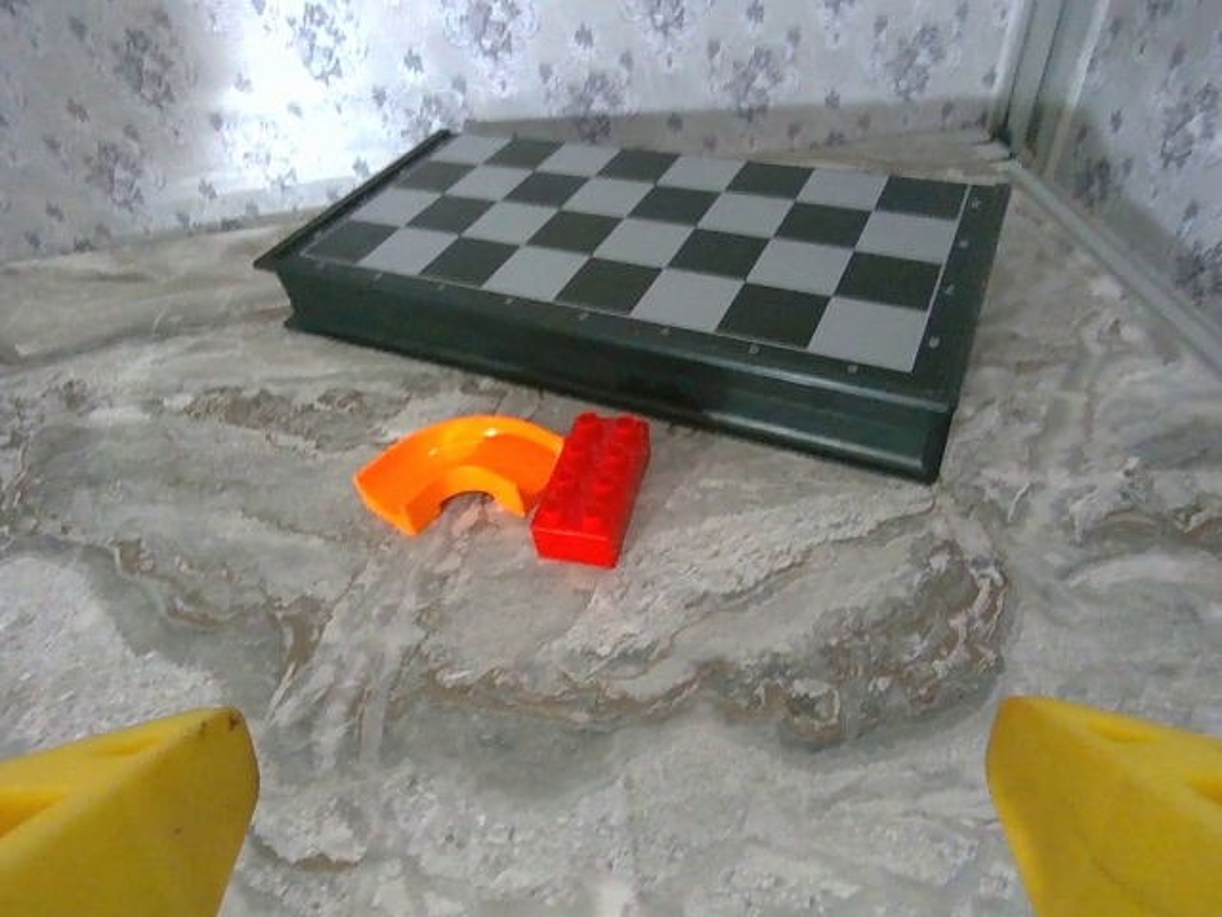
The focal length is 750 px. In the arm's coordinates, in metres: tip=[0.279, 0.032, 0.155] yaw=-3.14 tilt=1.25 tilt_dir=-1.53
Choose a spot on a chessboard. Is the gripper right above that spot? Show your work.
Chessboard: pixel (791, 306)
Where the gripper would land: below the picture
Error right in the picture: about 0.065 m
Error up in the picture: about 0.235 m
Picture right, in the arm's axes = (cos(yaw), sin(yaw)) = (cos(-3.14), sin(-3.14)) = (-1.000, -0.002)
Picture up, in the arm's axes = (-sin(yaw), cos(yaw)) = (0.002, -1.000)
Move = error right * picture right + error up * picture up = 0.065 * (-1.000, -0.002) + 0.235 * (0.002, -1.000) = (-0.065, -0.235) m
Target = tip + move = (0.279, 0.032) + (-0.065, -0.235) = (0.214, -0.203) m
Distance to move = sqrt((-0.065)^2 + (-0.235)^2) = 0.244 m
Lined up (within 0.02 m)? 0.244 >= 0.02, so no
